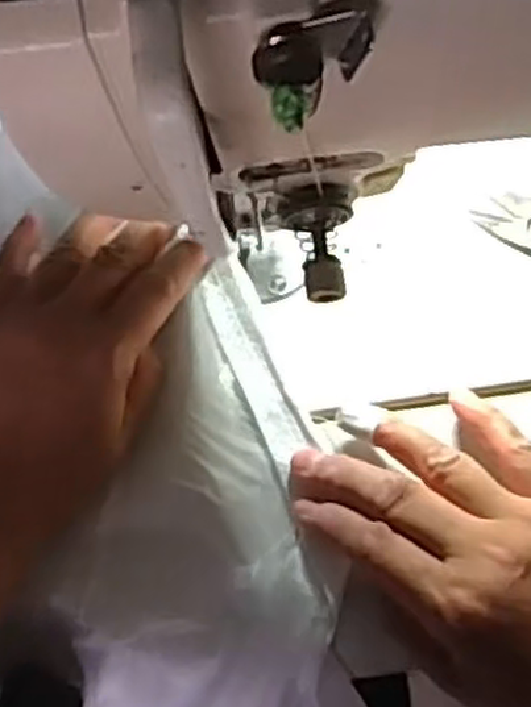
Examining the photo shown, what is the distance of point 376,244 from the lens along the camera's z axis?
43.9cm

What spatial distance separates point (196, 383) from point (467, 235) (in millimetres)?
134

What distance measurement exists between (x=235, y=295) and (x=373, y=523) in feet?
0.396

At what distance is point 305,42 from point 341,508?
208 mm

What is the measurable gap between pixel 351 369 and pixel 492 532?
0.100 metres

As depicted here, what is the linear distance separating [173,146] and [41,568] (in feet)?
0.752

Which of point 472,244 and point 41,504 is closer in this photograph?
point 41,504

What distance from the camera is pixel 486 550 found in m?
0.356

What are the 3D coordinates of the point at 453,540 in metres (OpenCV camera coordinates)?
(0.069, 0.069, 0.361)

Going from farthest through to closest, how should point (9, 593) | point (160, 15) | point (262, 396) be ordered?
point (262, 396) > point (9, 593) > point (160, 15)

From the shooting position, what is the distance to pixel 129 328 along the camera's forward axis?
0.403 metres

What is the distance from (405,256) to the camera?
1.428ft

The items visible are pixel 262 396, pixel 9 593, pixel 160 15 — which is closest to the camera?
pixel 160 15

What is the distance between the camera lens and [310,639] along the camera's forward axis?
38.9 cm

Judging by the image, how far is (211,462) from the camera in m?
0.410

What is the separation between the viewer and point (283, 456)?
1.369ft

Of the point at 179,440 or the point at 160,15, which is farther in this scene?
the point at 179,440

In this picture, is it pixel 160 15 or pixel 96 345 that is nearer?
pixel 160 15

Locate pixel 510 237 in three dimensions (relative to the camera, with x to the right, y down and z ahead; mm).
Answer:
(106, -50, 428)

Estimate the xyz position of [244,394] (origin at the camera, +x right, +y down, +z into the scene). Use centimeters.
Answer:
(-0.9, 1.7, 42.6)

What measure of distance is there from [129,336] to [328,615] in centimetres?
13.6

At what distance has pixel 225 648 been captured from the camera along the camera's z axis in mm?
399

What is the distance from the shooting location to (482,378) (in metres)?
0.419
